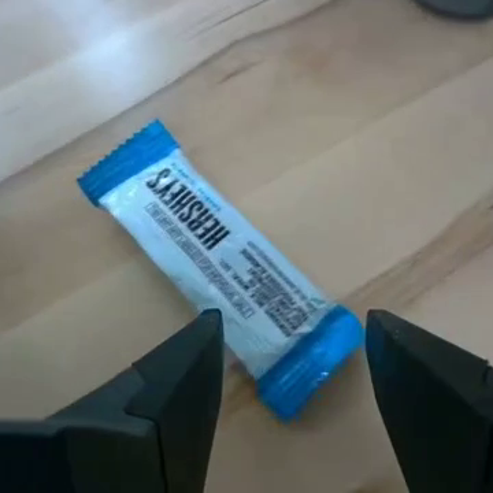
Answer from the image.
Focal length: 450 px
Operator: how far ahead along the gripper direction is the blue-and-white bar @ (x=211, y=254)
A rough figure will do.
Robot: Something like 2 centimetres.
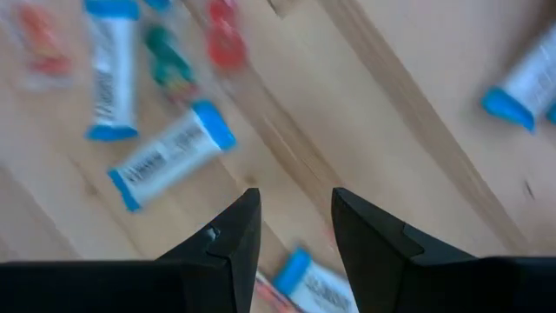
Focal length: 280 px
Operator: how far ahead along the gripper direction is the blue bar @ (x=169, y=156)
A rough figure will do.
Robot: Something like 8 centimetres.
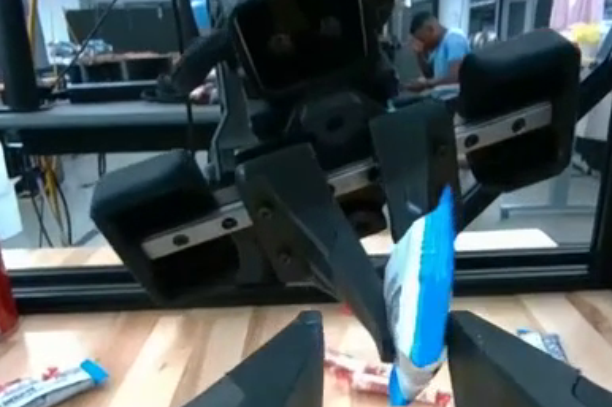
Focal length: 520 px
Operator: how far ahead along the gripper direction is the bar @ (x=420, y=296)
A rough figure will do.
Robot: Something like 2 centimetres.
